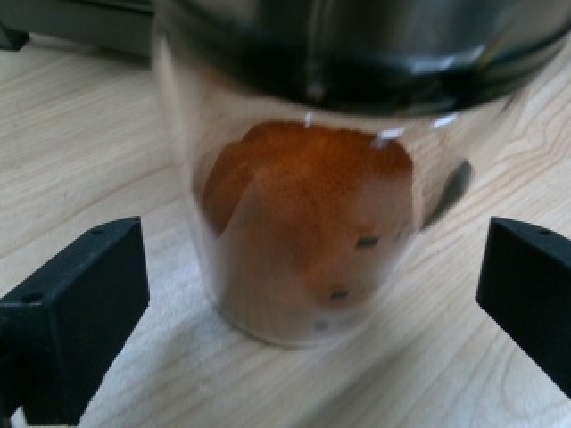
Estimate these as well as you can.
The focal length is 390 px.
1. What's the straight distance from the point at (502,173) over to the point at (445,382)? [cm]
9.4 centimetres
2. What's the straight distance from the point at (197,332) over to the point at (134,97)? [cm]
11.3 centimetres
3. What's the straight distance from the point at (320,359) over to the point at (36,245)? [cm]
10.4 centimetres
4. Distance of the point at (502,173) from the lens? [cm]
16.7 centimetres
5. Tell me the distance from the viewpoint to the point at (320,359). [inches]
4.7 inches
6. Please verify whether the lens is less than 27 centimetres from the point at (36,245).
yes
